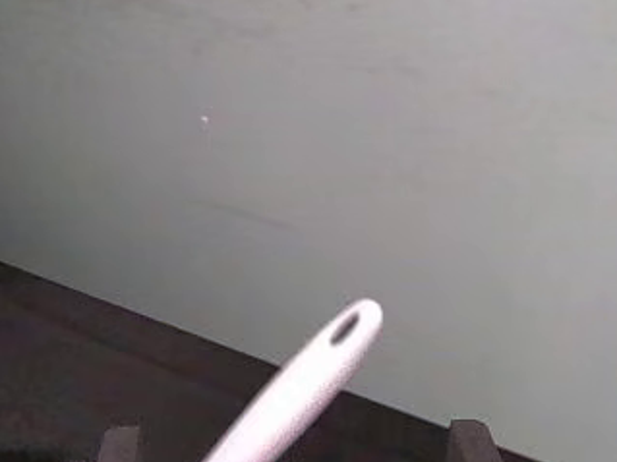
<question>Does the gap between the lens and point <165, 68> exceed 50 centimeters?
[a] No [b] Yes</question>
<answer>b</answer>
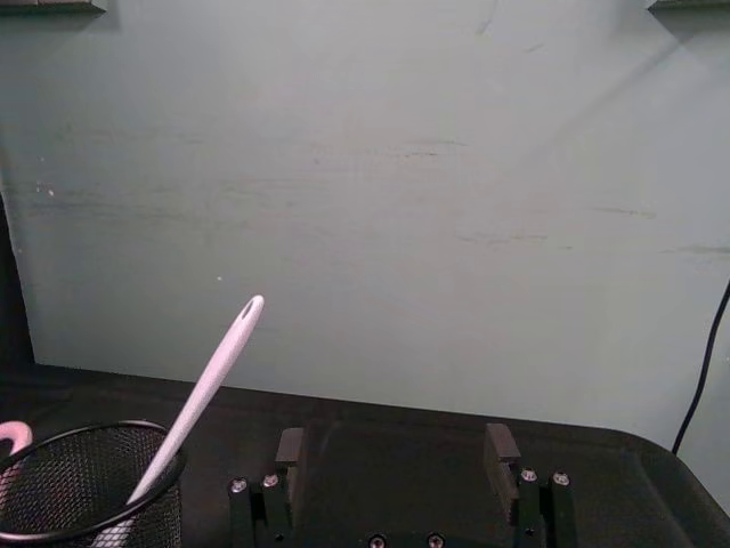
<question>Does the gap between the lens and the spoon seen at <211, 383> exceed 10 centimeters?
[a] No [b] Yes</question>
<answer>b</answer>
